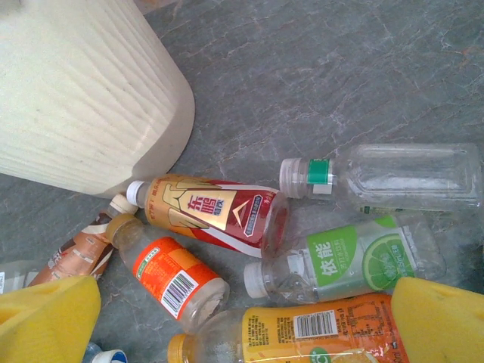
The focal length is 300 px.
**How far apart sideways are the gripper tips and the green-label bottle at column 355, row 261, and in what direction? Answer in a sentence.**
Lining my fingers up with the green-label bottle at column 355, row 261 takes a sideways move of 8.7 cm right.

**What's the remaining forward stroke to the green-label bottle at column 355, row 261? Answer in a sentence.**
The approach depth from the fingertips to the green-label bottle at column 355, row 261 is about 11.2 cm.

